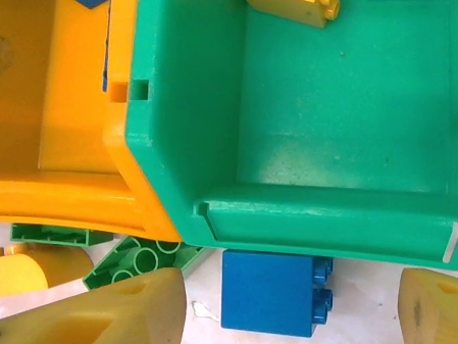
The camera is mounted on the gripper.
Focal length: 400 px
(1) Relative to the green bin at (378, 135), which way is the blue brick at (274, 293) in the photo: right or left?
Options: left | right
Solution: left
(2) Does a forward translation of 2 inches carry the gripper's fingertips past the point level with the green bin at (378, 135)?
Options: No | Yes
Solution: No
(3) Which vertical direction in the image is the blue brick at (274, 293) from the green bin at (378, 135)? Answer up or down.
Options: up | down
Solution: down
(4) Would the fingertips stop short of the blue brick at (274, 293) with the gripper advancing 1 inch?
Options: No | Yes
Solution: Yes
